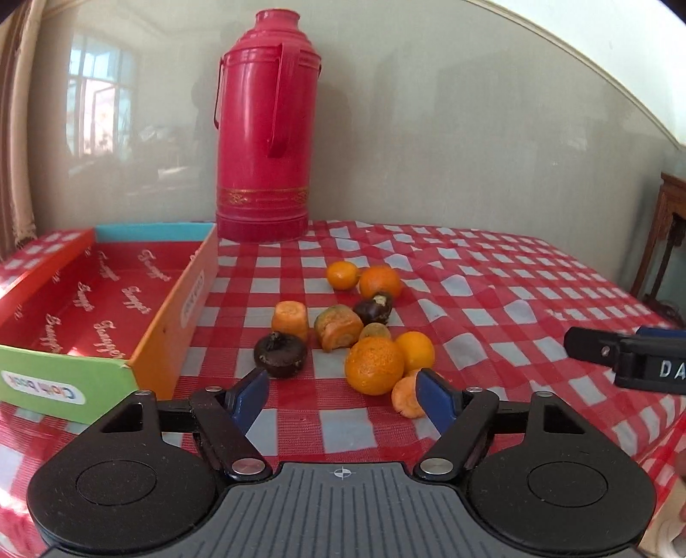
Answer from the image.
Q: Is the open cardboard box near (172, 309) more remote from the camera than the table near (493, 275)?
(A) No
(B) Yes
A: (A) No
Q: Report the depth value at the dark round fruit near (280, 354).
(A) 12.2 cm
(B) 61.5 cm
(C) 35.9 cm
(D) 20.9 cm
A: (D) 20.9 cm
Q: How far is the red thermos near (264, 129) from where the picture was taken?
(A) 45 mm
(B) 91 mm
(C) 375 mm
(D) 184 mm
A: (C) 375 mm
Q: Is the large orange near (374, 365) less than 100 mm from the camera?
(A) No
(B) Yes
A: (A) No
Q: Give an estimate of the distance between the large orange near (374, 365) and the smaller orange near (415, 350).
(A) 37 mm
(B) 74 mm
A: (A) 37 mm
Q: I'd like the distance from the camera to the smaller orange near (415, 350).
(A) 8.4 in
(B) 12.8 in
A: (A) 8.4 in
